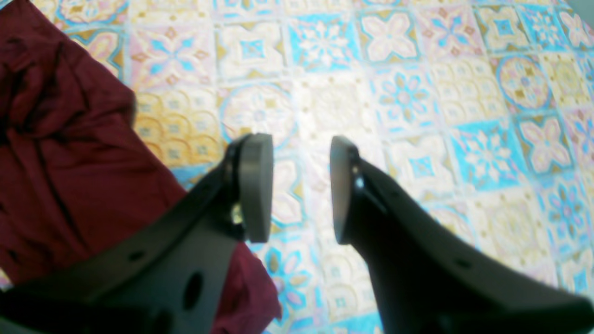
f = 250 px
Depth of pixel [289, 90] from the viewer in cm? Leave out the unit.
29.2
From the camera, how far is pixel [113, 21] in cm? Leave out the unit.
28.2
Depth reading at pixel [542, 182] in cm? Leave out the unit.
30.5
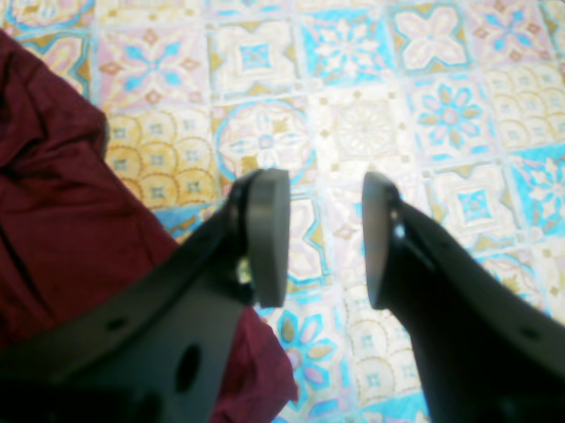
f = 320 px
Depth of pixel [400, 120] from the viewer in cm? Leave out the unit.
28.6
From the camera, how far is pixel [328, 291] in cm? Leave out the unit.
25.2
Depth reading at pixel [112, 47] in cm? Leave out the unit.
29.7
